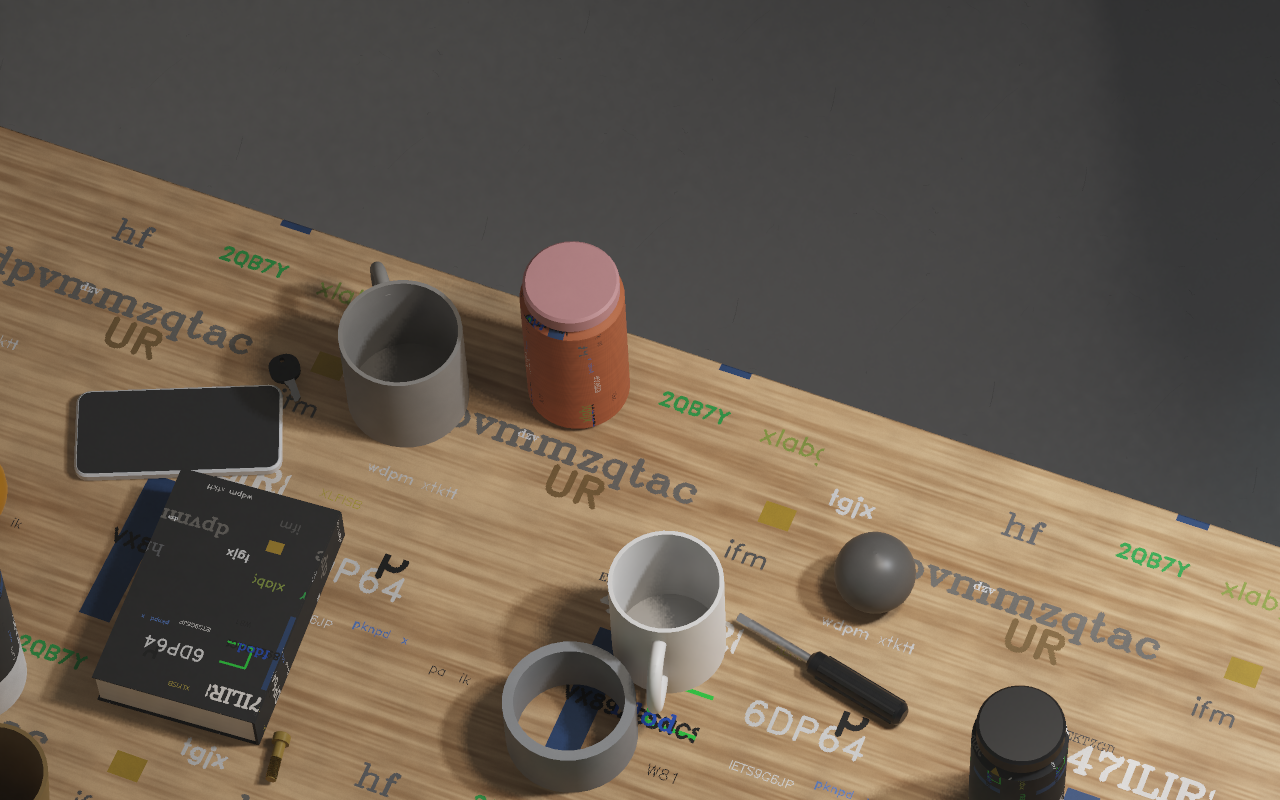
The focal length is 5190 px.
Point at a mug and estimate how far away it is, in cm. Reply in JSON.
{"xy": [403, 361], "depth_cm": 371.4}
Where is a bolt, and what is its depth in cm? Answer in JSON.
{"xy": [277, 754], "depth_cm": 354.8}
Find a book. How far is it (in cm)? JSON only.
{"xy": [219, 606], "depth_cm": 358.2}
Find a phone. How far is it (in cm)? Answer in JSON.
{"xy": [178, 432], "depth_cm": 368.4}
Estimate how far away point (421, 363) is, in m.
3.713
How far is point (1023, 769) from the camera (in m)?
3.405
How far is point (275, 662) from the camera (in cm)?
355.8
